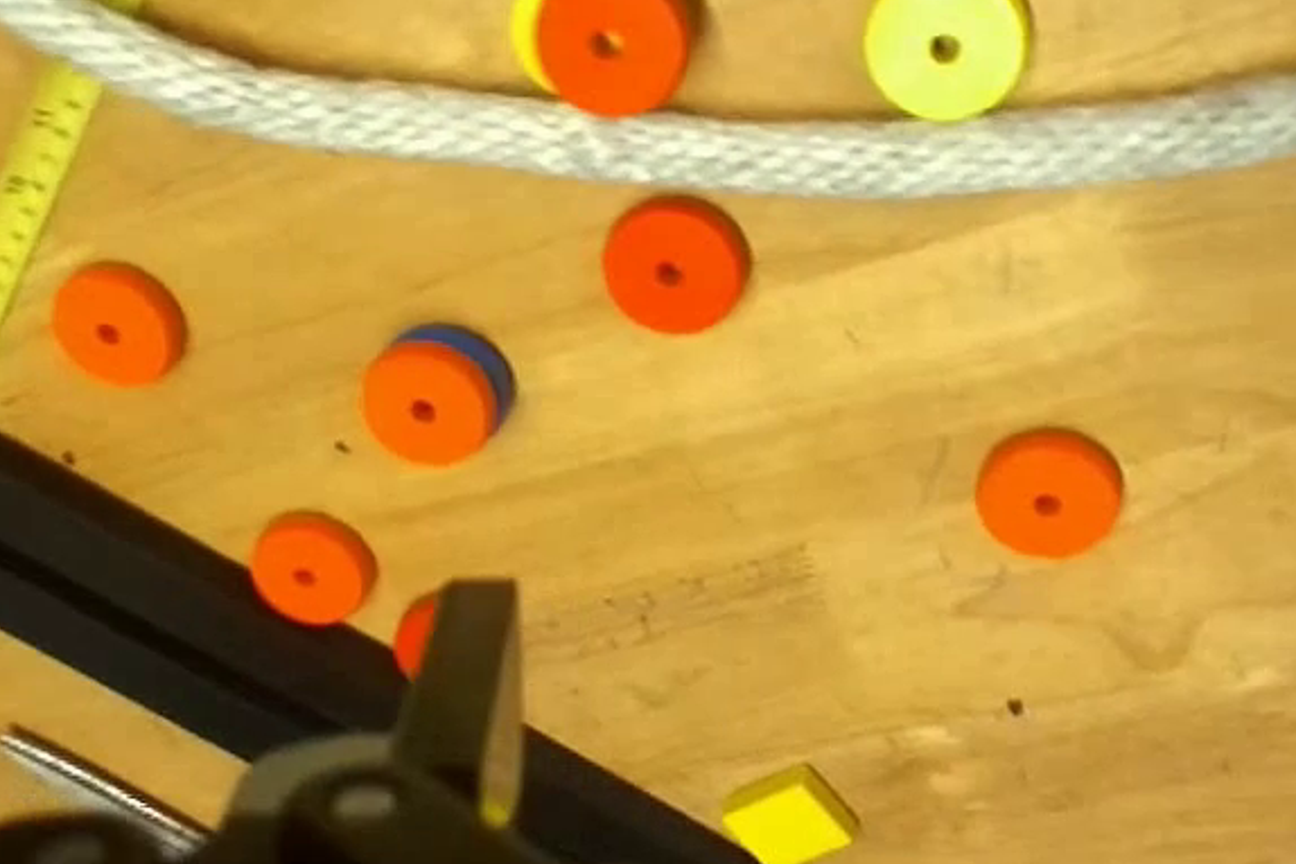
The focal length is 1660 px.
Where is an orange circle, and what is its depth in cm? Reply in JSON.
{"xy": [1046, 490], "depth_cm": 43.7}
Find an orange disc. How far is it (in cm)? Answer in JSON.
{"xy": [615, 12], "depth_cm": 37.9}
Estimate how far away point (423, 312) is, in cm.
45.9
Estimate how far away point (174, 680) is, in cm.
54.3
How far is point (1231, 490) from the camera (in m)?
0.436
